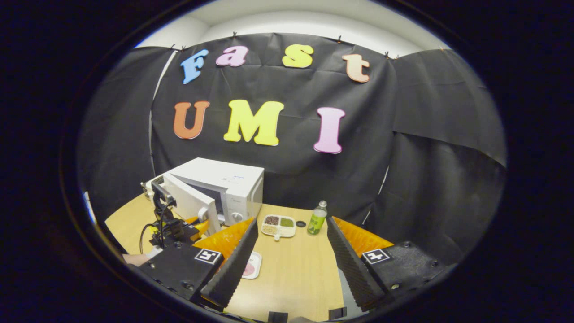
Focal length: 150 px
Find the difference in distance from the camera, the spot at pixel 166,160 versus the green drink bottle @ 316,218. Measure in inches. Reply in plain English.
The additional distance from the camera to the spot at pixel 166,160, beyond the green drink bottle @ 316,218, is 11.6 inches.
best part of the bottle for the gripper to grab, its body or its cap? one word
Body
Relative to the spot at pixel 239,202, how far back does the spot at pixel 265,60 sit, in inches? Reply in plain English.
The distance from the camera to the spot at pixel 265,60 exceeds that to the spot at pixel 239,202 by 8.6 inches.
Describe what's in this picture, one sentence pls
A fisheye view past a gripper's black and orange fingers shows a light wooden table with a white microwave, a divided tray and a bottle, in front of a black curtain with colourful letters spelling "Fast UMI".
